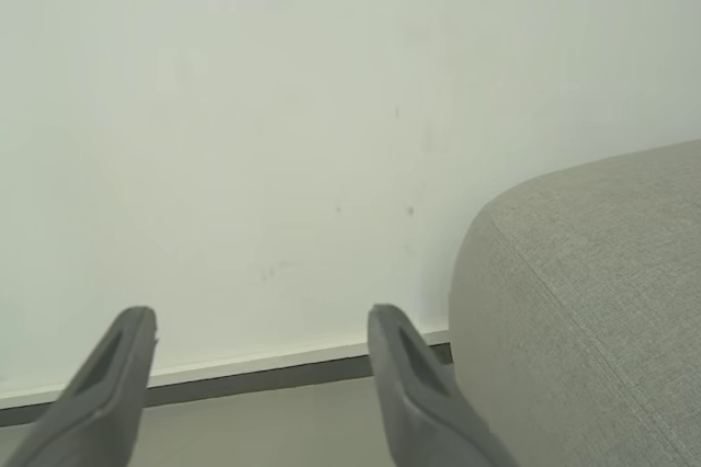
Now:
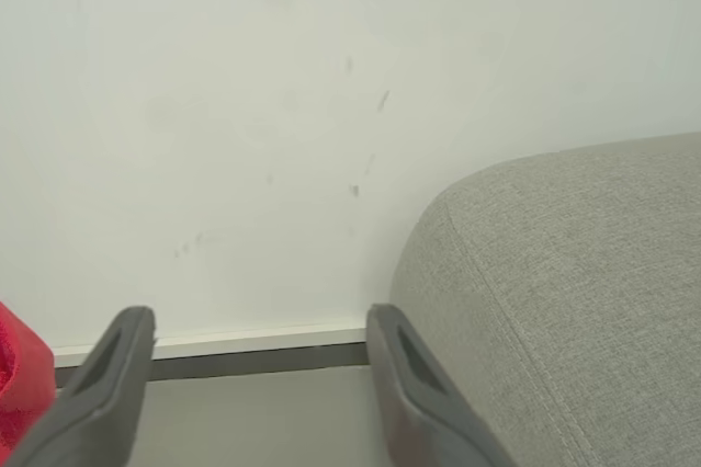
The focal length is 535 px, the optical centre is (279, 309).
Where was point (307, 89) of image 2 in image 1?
[368, 138]
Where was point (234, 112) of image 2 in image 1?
[311, 161]
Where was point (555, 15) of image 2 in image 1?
[561, 62]
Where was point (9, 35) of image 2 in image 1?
[138, 120]
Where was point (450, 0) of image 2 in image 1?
[475, 60]
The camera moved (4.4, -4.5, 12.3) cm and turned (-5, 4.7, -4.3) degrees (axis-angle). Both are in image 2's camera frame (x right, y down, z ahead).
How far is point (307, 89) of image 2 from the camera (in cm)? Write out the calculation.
In image 1: (368, 138)
Lens distortion: small
Without the rotation = (368, 138) rotated by (5, -4.7, 4.3) degrees = (340, 93)
Shift in x = 340 − 307 = 33 px
Pixels from centre = 340 − 279 = 61 px
Depth = (focal length × move right − pixels from centre × move ahead) / shift = (535 × 4.4 − 61 × 12.3) / 33 = (2354 − 750.3) / 33 = 1603.7 / 33 = 48.6 cm
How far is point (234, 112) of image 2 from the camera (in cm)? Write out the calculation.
In image 1: (311, 161)
Lens distortion: small
Without the rotation = (311, 161) rotated by (5, -4.7, 4.3) degrees = (280, 111)
Shift in x = 280 − 234 = 46 px
Pixels from centre = 280 − 279 = 1 px
Depth = (focal length × move right − pixels from centre × move ahead) / shift = (535 × 4.4 − 1 × 12.3) / 46 = (2354 − 12.3) / 46 = 2341.7 / 46 = 50.9 cm
